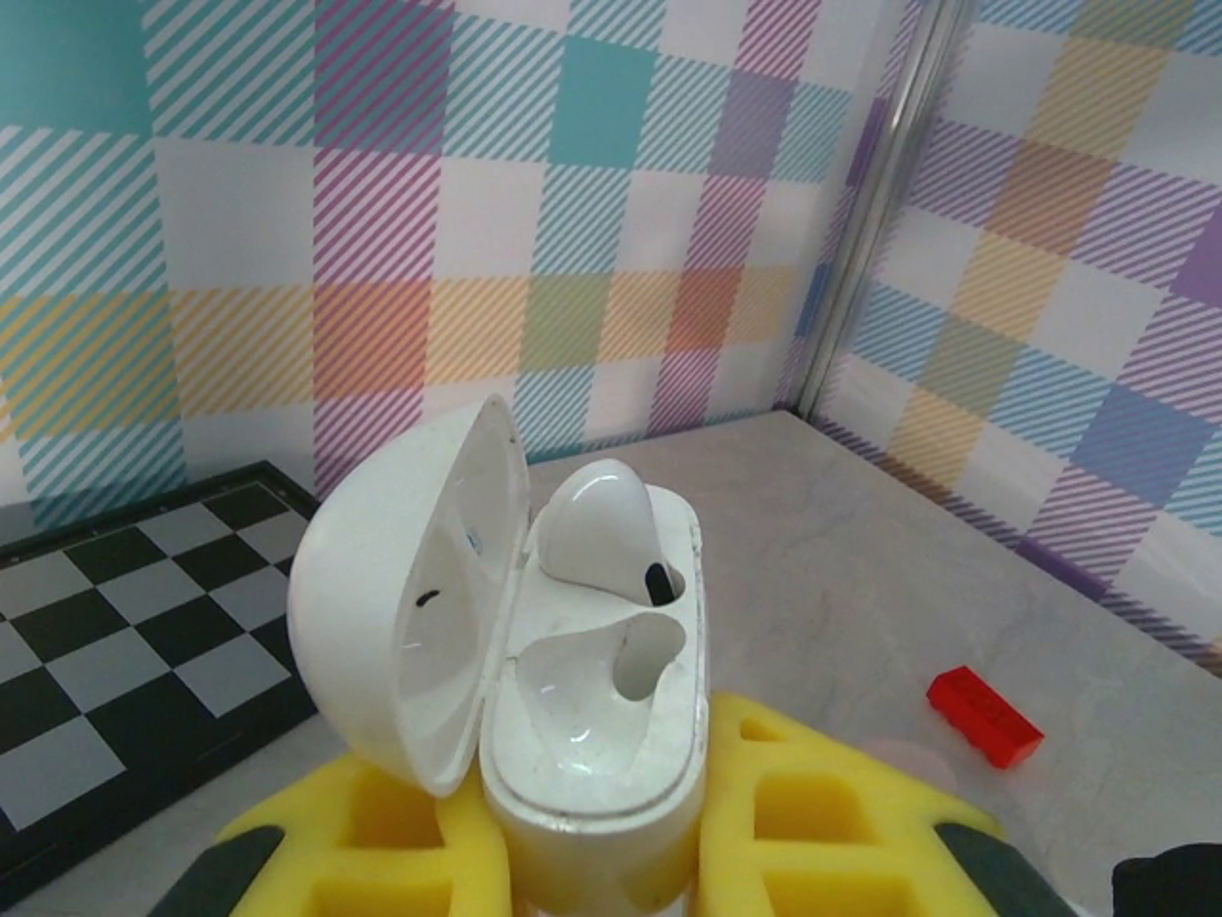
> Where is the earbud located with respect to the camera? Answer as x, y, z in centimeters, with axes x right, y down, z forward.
(0.0, 0.7, 7.8)
